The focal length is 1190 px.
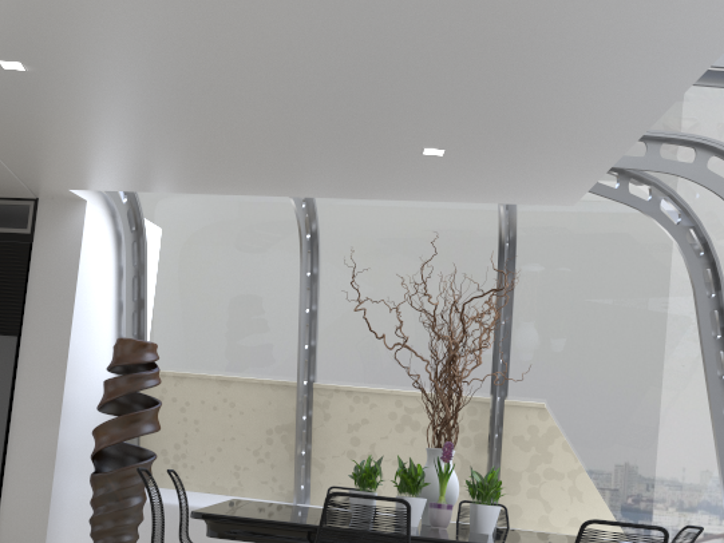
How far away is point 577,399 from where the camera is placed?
9.30 m

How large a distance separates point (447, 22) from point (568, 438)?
5000 millimetres

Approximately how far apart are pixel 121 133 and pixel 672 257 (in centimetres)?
424

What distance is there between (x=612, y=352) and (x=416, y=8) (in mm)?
4853

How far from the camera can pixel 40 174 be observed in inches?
330

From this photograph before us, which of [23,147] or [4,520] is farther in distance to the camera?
[4,520]

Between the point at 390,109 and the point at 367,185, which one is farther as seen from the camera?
the point at 367,185

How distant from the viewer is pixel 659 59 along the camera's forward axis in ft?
17.5

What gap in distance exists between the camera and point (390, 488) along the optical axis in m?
9.62

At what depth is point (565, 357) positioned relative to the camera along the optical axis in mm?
9292

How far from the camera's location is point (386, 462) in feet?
31.5

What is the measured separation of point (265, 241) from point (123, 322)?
137 cm

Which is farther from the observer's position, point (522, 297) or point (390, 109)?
point (522, 297)

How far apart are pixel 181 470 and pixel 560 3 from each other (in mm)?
6287

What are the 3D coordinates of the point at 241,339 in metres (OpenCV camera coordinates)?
(-1.00, 0.56, 9.85)

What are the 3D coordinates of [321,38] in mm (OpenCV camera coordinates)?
(-184, -1035, 5386)

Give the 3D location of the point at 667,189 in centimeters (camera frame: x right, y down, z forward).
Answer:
(210, -56, 856)

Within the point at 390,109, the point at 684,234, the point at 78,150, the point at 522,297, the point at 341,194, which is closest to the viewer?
the point at 390,109

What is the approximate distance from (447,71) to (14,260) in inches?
186

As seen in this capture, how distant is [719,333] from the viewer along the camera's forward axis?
29.5 ft

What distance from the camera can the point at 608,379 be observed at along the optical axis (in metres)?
9.24

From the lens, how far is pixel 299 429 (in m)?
9.53

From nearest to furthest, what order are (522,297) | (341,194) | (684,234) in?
(341,194) → (684,234) → (522,297)
